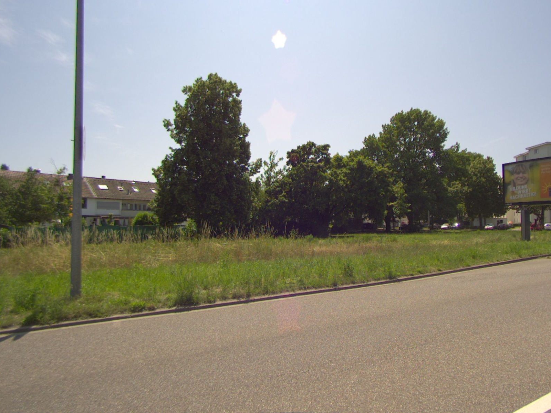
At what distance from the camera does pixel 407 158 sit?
53081mm

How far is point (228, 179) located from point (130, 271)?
72.5ft

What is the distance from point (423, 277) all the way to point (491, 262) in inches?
194

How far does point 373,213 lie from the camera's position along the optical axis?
41417 mm

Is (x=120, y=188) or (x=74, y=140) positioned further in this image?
(x=120, y=188)

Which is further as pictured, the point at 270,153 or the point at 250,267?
the point at 270,153

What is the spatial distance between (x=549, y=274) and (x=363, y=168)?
30.5 m

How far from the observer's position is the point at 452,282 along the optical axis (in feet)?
24.9

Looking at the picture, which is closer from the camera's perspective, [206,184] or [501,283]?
[501,283]

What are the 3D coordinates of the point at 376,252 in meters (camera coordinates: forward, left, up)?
(13.23, -4.00, -1.74)

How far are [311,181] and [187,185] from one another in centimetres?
1858

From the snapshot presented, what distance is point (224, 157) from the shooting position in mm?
28765

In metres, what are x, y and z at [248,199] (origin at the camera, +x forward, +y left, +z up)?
(31.58, 2.49, 0.60)

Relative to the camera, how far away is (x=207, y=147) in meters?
29.5

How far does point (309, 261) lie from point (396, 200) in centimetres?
4289

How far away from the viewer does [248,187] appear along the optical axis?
33126 mm

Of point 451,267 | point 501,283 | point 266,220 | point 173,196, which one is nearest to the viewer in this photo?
point 501,283

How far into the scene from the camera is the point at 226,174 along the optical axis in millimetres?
30003

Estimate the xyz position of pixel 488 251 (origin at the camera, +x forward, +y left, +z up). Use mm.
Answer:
(13097, -8553, -1730)

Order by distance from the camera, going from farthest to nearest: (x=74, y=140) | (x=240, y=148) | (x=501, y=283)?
(x=240, y=148), (x=501, y=283), (x=74, y=140)

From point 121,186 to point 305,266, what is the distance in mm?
63185

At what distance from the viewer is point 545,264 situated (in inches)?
436

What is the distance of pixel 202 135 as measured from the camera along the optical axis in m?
28.9
